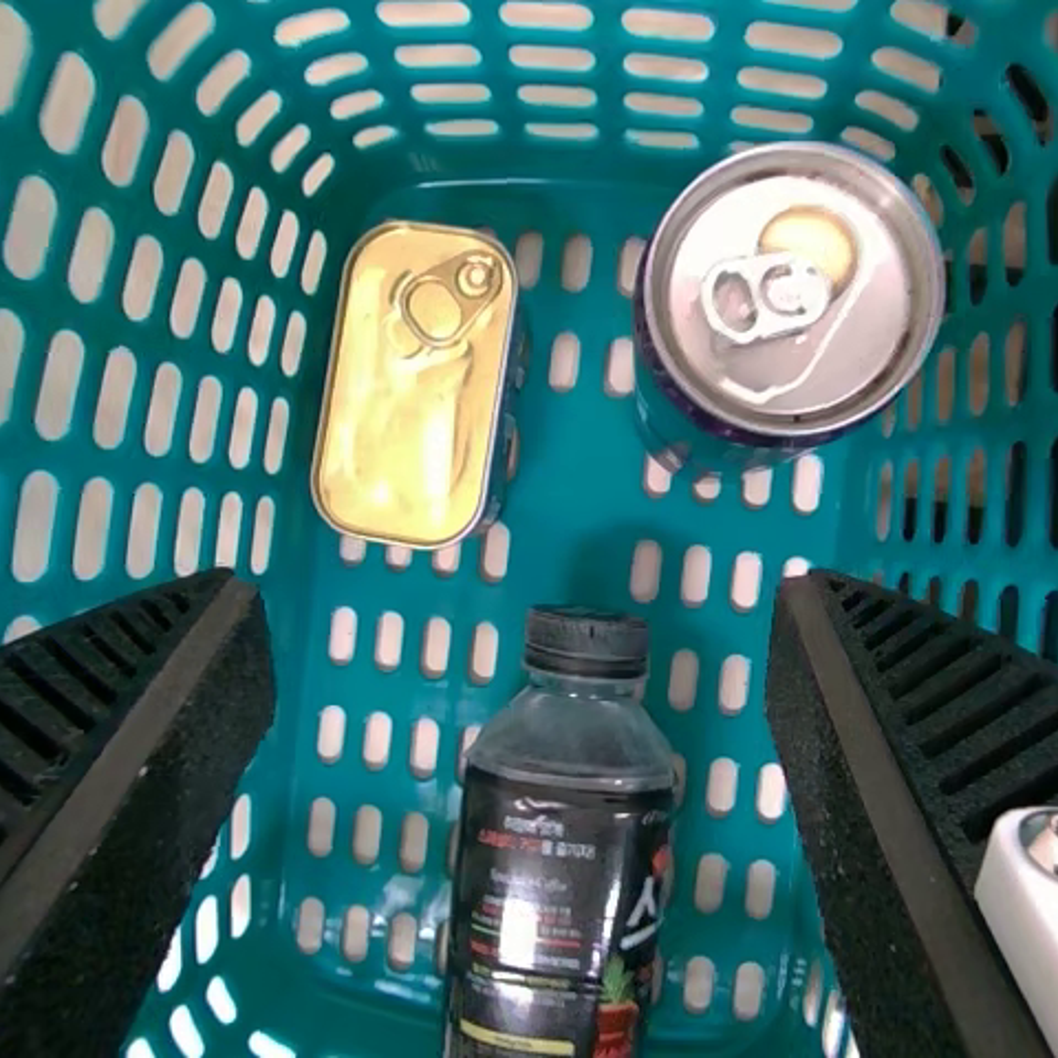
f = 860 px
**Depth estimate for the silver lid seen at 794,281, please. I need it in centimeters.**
The camera is 16.1 centimetres from the silver lid seen at 794,281.

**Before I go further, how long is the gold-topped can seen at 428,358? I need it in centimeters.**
Around 9.9 centimetres, longest side.

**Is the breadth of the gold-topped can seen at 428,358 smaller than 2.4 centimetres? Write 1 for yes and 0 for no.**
0

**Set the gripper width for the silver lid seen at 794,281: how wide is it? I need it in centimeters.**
That'd be about 5.5 centimetres.

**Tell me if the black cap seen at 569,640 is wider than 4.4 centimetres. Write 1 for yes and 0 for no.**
0

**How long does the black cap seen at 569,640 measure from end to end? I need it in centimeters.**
It's about 3.7 centimetres long.

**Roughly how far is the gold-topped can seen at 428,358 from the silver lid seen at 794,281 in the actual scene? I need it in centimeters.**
It comes to 13.4 centimetres.

